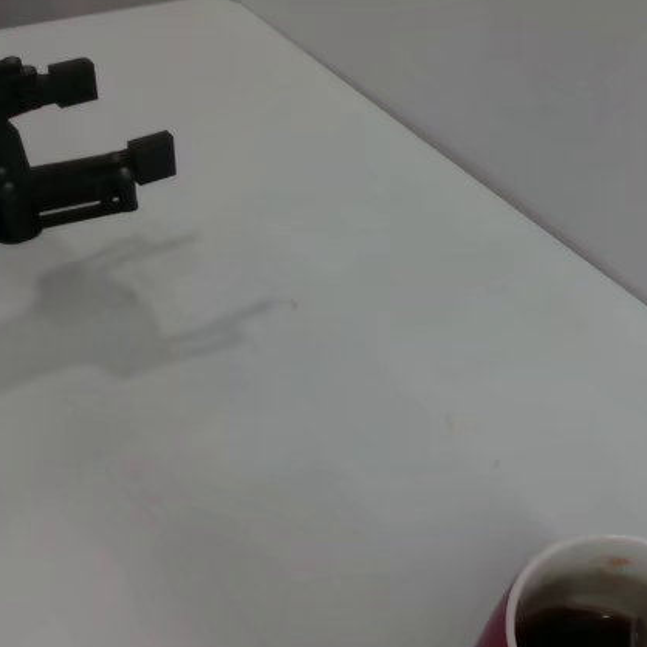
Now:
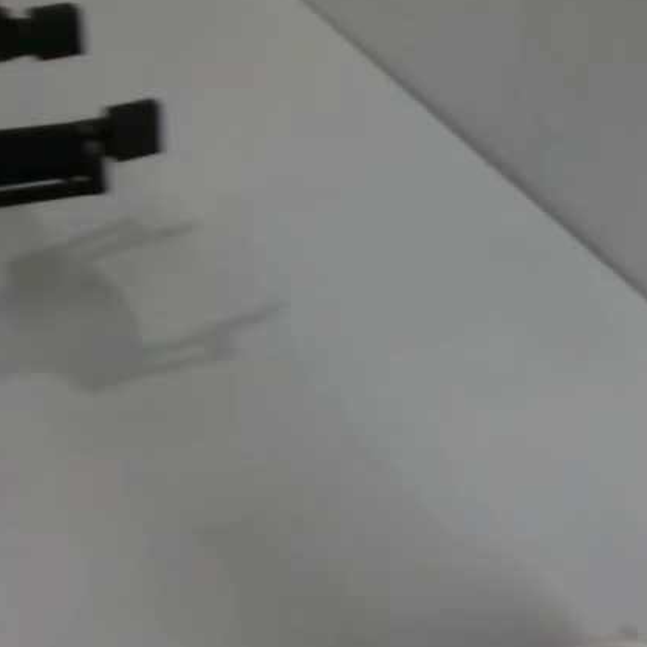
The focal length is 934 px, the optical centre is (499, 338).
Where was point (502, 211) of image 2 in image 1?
[472, 206]
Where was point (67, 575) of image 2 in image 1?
[121, 527]
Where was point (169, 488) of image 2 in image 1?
[200, 454]
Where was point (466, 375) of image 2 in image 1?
[449, 348]
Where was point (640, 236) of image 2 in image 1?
[595, 219]
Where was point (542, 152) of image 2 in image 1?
[504, 151]
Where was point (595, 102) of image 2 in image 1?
[546, 104]
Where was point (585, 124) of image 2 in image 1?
[540, 124]
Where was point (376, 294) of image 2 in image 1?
[365, 285]
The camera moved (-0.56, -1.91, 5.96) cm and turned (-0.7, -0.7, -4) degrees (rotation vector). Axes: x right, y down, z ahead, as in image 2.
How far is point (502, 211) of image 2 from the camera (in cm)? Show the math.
Same point in image 1: (472, 206)
Lens distortion: small
Corrected for the turn = (472, 206) rotated by (0.7, 0.7, 4) degrees = (493, 193)
Disparity in y = 193 - 211 = -18 px
Pixels from centre = 193 - 338 = -145 px
Depth = (focal length · move down - pixels from centre · move ahead) / disparity = (934 · (-1.91) - (-145) · 5.96) / (-18) = (-1783.94 - (-864.2)) / (-18) = -919.74 / (-18) = 51.1 cm
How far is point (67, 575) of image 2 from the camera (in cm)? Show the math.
Same point in image 1: (121, 527)
Lens distortion: small
Corrected for the turn = (121, 527) rotated by (0.7, 0.7, 4) degrees = (123, 488)
Disparity in y = 488 - 575 = -87 px
Pixels from centre = 488 - 338 = 150 px
Depth = (focal length · move down - pixels from centre · move ahead) / disparity = (934 · (-1.91) - 150 · 5.96) / (-87) = (-1783.94 - 894) / (-87) = -2677.94 / (-87) = 30.8 cm
